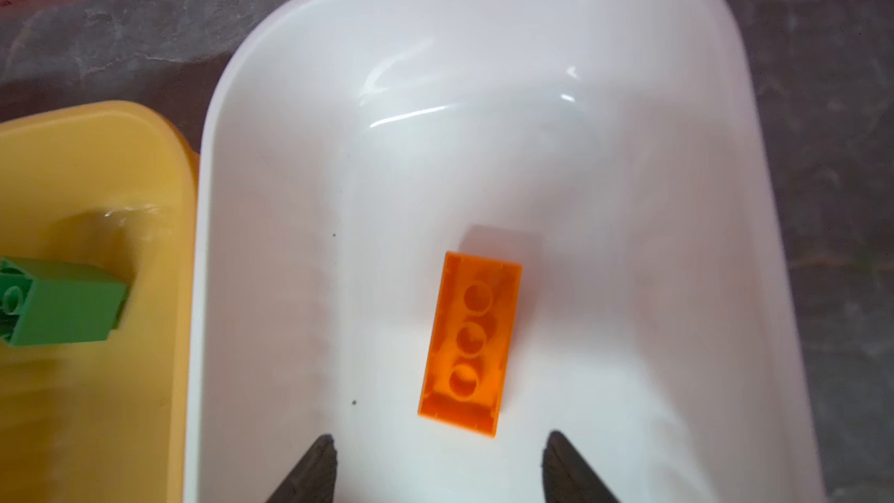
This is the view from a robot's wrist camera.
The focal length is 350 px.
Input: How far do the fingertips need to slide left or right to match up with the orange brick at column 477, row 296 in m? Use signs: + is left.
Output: -0.019
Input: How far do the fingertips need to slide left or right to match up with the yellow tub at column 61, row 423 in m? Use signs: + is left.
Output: 0.207
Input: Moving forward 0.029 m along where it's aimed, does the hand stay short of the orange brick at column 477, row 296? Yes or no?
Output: yes
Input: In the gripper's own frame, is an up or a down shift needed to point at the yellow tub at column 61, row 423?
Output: down
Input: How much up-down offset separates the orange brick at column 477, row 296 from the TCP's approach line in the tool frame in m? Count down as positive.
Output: -0.009
